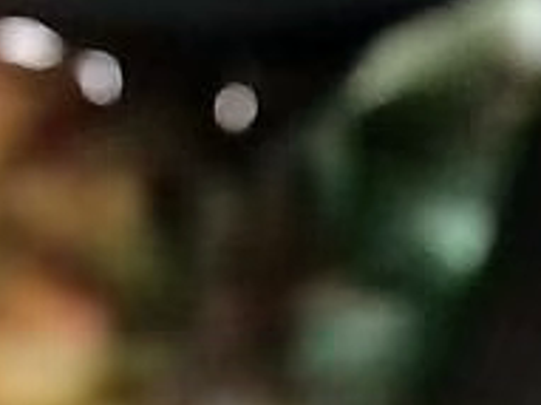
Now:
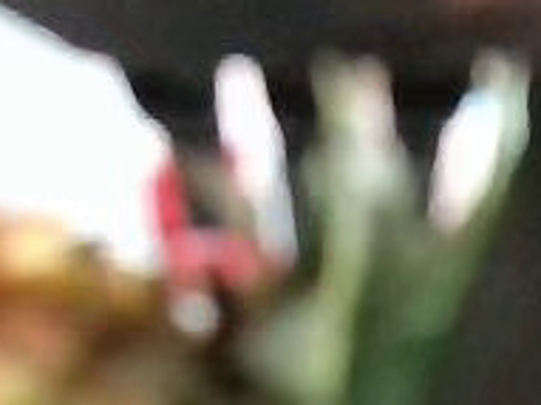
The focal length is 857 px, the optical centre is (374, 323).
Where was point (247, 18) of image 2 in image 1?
on the gripper
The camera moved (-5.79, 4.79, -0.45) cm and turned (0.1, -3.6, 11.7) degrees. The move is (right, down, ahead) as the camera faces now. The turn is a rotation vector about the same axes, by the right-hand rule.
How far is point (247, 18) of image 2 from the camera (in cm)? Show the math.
In image 1: it moves with the camera, so can't triangulate
Estimated depth ≈ 6.8 cm
